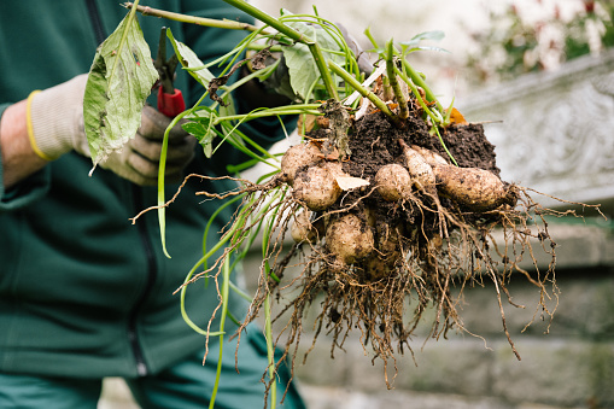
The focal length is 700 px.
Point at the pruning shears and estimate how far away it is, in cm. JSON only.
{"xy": [165, 81], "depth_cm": 72.3}
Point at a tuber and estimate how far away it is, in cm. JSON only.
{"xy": [472, 187], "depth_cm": 61.8}
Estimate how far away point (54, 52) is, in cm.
84.3
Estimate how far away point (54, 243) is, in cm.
84.9
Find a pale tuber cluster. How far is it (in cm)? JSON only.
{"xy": [390, 187], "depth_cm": 60.2}
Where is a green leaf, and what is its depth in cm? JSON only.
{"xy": [117, 89], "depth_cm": 59.6}
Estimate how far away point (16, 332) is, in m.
0.82
